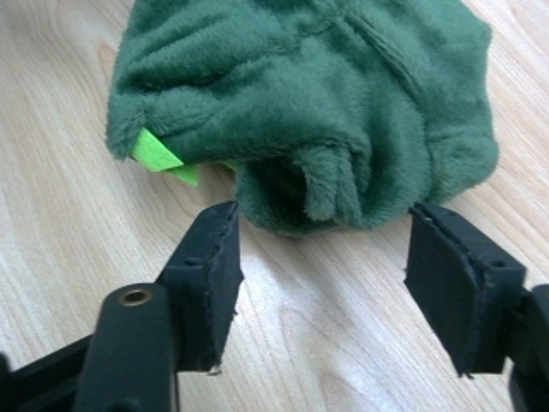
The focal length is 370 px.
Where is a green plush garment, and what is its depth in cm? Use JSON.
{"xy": [321, 90], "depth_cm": 11.0}
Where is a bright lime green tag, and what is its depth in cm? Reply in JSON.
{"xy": [153, 155], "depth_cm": 11.5}
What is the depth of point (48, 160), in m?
0.155
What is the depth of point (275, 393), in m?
0.132
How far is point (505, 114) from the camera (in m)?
0.200
